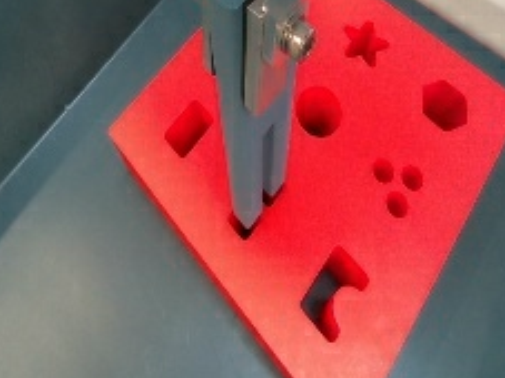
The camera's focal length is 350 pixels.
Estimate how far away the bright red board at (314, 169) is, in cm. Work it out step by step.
Physical span ≈ 22.7 cm
Endpoints: (224, 290), (420, 29)
Span in the image = √((420 − 224)² + (290 − 29)²) = 326 px
Depth = focal length × physical span / span in the image = 350 × 22.7 / 326 = 24.4 cm
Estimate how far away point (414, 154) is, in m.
0.250
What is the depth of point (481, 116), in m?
0.257
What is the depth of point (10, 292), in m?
0.282
